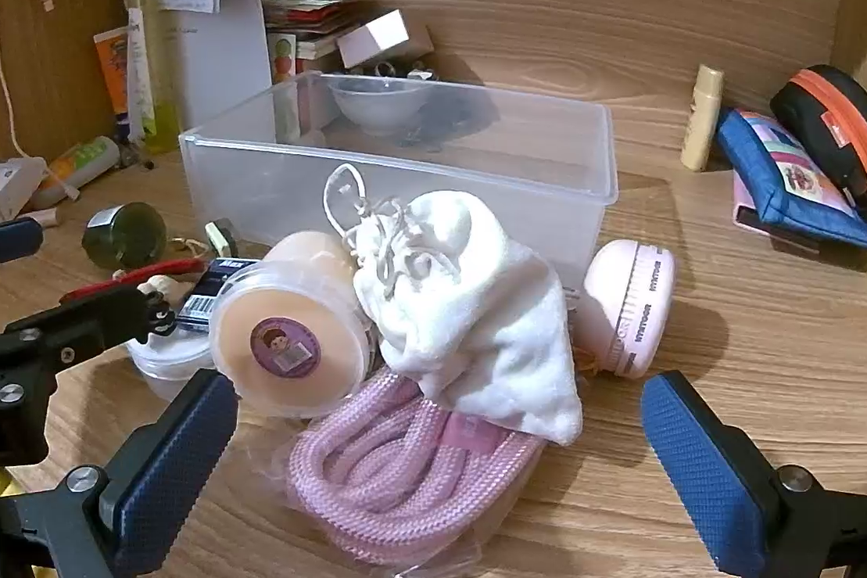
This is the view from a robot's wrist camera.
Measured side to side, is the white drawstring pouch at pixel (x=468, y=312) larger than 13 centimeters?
No.

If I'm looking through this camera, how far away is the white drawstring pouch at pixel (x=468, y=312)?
14 centimeters.

